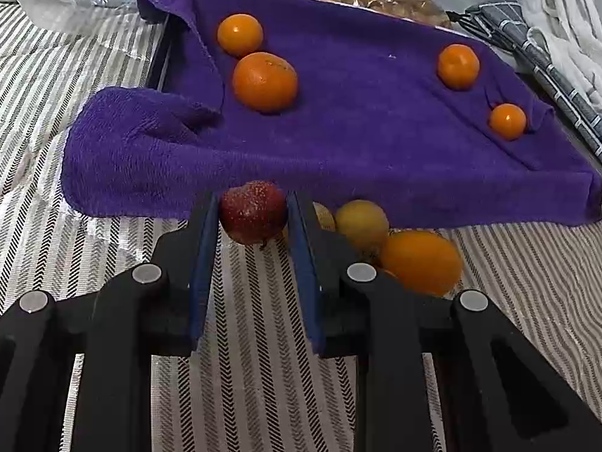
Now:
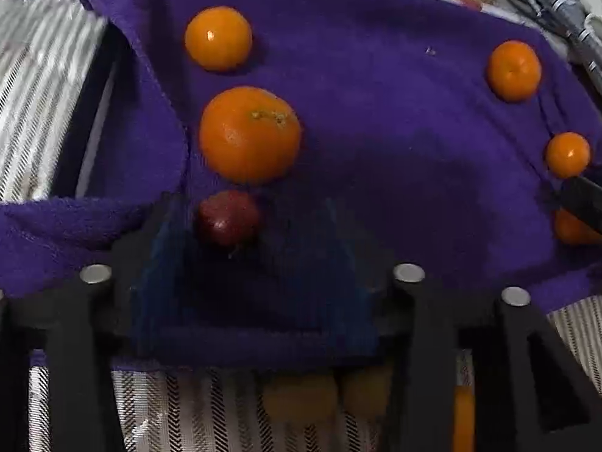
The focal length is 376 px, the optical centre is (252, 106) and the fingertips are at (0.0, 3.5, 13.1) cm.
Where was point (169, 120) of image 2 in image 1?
[210, 73]
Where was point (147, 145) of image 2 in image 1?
[195, 86]
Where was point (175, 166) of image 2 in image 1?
[215, 99]
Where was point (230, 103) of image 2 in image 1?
[254, 58]
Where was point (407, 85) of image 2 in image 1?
[375, 74]
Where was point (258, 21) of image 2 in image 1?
[267, 25]
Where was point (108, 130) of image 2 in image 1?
[168, 77]
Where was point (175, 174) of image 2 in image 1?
[215, 103]
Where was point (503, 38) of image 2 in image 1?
[449, 43]
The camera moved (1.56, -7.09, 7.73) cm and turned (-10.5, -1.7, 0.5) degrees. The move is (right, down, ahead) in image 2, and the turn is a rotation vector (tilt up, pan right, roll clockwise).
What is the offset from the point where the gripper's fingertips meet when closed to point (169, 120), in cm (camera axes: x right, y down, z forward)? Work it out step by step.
Same point in image 1: (210, 73)
Lens distortion: small
With the camera's turn undone = (210, 73) rotated by (10.5, 1.7, -0.5) degrees = (219, 2)
Disparity in y = 2 - 120 = -118 px
Pixels from centre = 2 - 106 = -104 px
Depth = (focal length × move down - pixels from centre × move ahead) / disparity = (376 × (-7.09) - (-104) × 7.73) / (-118) = (-2665.84 - (-803.92)) / (-118) = -1861.92 / (-118) = 15.8 cm
Right of the camera = (x - centre x) × depth / focal length = (169 - 252) × 15.8 / 376 = -3.5 cm
Down from the camera = (y - centre y) × depth / focal length = (120 - 106) × 15.8 / 376 = 0.6 cm
Offset = (right, down, depth) - fingertips = (-3.5, 0.6, 15.8) - (0.0, 3.5, 13.1) = (-3.5, -2.9, 2.7) cm
Would closing now pinch that exact spot? no
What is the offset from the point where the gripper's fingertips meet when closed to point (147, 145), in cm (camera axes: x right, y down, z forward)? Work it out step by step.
Same point in image 1: (195, 86)
Lens distortion: small
With the camera's turn undone = (195, 86) rotated by (10.5, 1.7, -0.5) degrees = (205, 16)
Disparity in y = 16 - 145 = -129 px
Pixels from centre = 16 - 106 = -90 px
Depth = (focal length × move down - pixels from centre × move ahead) / disparity = (376 × (-7.09) - (-90) × 7.73) / (-129) = (-2665.84 - (-695.7)) / (-129) = -1970.14 / (-129) = 15.3 cm
Right of the camera ≈ -4.4 cm
Down from the camera ≈ 1.7 cm
Offset = (right, down, depth) - fingertips = (-4.4, 1.7, 15.3) - (0.0, 3.5, 13.1) = (-4.4, -1.8, 2.2) cm
Would closing now pinch that exact spot? no
